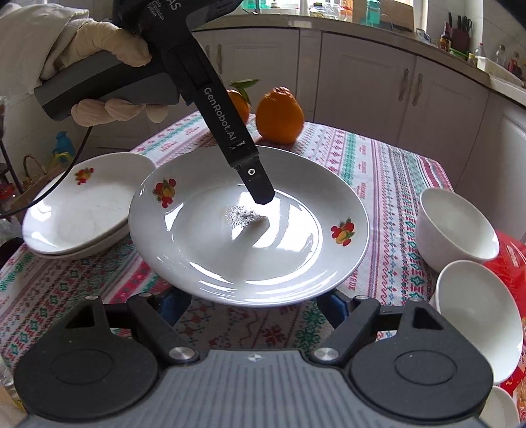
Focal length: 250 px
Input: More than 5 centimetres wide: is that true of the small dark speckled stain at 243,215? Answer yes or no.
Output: no
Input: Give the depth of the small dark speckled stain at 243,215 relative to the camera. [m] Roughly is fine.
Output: 0.18 metres
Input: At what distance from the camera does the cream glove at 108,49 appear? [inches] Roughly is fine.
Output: 4 inches
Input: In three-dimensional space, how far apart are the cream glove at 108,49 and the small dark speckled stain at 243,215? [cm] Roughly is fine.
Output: 16 centimetres
